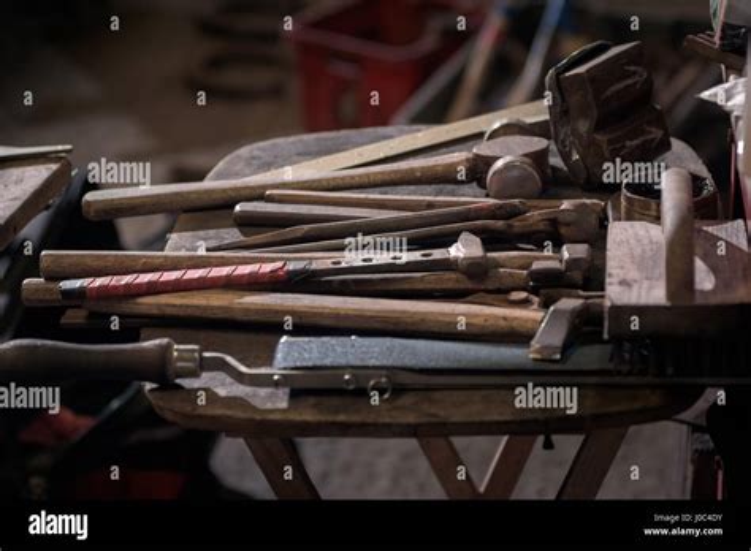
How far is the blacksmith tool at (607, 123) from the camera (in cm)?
232.8
